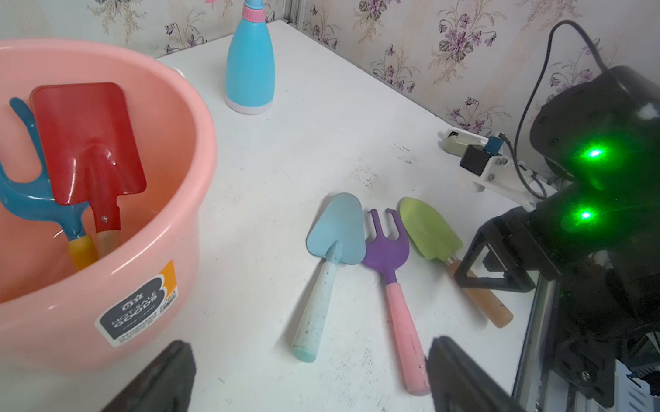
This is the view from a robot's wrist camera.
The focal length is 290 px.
the surface at (585, 91)/the surface at (379, 261) farther from lens - The surface at (379, 261)
the surface at (235, 235) or the surface at (384, 104) nearer camera - The surface at (235, 235)
depth at the surface at (56, 5) - 388 mm
